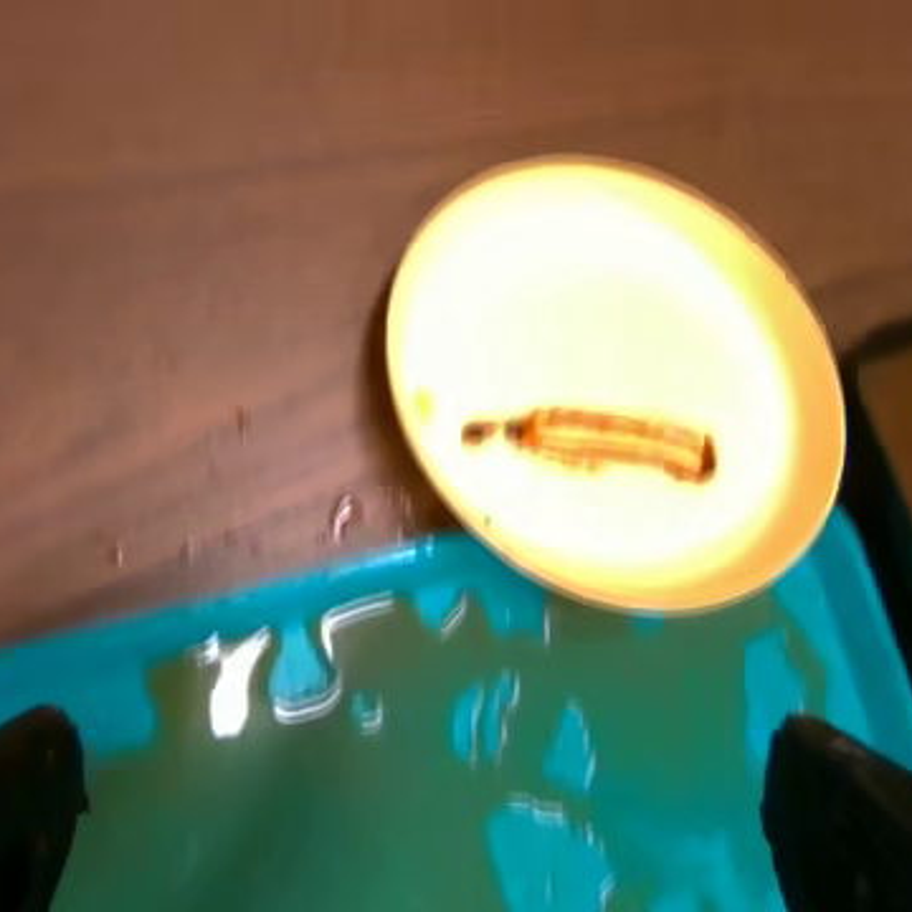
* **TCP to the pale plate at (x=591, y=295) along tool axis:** 0.265 m.
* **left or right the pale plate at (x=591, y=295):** Right.
